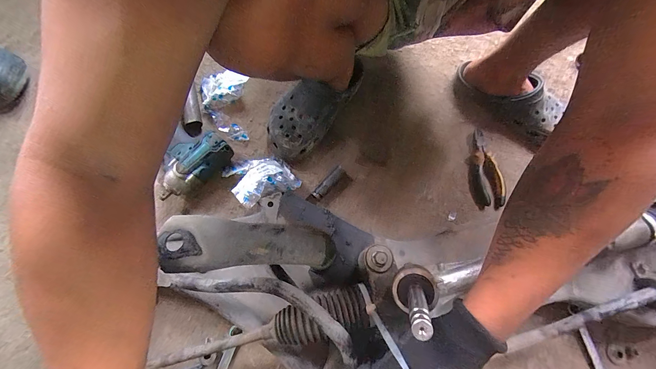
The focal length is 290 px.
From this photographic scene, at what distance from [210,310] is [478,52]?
0.77m

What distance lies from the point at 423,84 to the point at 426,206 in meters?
0.27

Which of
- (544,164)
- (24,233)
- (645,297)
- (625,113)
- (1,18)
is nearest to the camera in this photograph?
(24,233)

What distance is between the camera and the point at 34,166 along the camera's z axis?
0.596ft

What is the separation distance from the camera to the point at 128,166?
198mm

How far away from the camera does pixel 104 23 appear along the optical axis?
15.5 centimetres

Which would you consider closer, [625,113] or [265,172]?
[625,113]

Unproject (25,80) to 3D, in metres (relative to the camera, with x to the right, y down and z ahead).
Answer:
(-0.568, -0.195, 0.539)

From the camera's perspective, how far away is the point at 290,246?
30.8 centimetres

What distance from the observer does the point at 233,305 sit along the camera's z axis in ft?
1.43

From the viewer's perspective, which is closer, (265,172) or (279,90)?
(265,172)

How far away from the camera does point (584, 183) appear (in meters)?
0.22

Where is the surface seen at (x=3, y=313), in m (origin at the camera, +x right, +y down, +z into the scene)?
(-0.510, 0.202, 0.451)

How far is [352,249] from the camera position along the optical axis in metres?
0.46

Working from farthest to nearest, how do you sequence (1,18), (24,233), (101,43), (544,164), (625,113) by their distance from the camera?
1. (1,18)
2. (544,164)
3. (625,113)
4. (24,233)
5. (101,43)

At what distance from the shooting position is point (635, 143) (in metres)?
0.20

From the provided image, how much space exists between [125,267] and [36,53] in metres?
0.67

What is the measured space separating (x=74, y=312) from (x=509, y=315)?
0.34 metres

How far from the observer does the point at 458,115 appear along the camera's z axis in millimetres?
605

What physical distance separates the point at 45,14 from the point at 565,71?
0.88 m

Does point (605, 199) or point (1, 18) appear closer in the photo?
point (605, 199)

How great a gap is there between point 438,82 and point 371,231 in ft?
1.19

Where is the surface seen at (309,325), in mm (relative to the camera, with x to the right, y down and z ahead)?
(-24, 183, 373)
